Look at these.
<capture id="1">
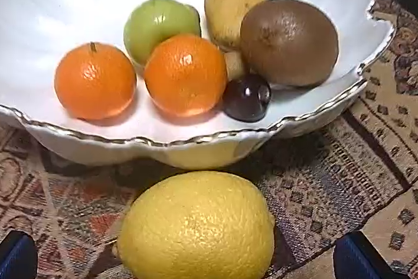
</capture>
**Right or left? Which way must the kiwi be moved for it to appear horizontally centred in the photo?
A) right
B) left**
B

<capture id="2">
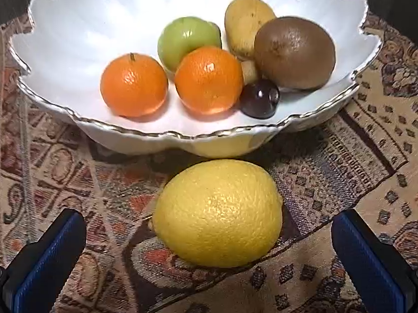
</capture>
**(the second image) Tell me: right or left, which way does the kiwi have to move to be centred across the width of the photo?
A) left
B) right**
A

